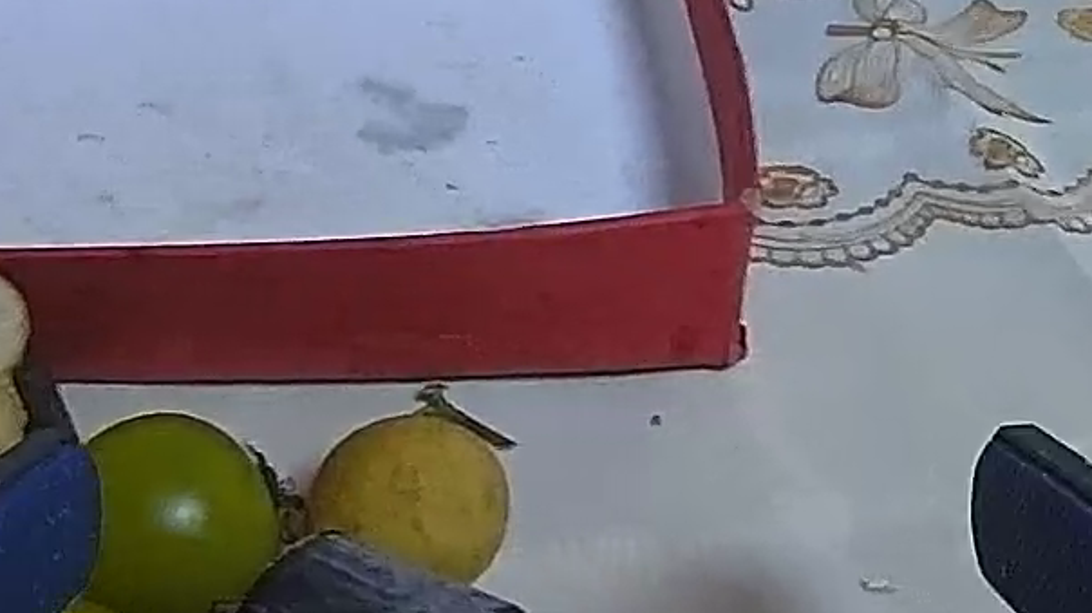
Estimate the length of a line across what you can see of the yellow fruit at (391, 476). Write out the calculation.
Actual size ≈ 2.8 cm
Endpoints: (328, 454), (506, 518)
Size in pixels = sqrt((506 - 328)^2 + (518 - 454)^2) = 189 px
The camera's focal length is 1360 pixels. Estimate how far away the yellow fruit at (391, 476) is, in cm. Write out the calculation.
Distance = focal length * actual size / size in pixels = 1360 * 2.8 / 189 = 20.1 cm
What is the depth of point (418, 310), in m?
0.228
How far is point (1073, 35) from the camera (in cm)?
35.4
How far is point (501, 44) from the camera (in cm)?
34.4
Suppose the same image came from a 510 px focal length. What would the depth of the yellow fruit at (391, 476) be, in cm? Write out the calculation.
Distance = focal length * actual size / size in pixels = 510 * 2.8 / 189 = 7.6 cm
